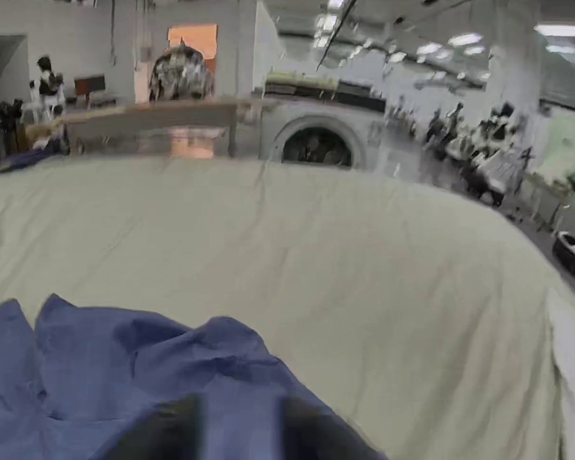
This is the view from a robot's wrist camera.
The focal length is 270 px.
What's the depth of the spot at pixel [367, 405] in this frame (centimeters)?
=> 19.4 cm
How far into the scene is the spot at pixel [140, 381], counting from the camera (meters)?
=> 0.141 m
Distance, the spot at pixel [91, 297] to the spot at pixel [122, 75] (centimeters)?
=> 634.3 cm
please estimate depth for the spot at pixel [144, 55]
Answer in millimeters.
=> 4698 mm
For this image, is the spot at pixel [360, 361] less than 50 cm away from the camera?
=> yes
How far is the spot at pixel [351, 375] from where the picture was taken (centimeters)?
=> 21.9 cm
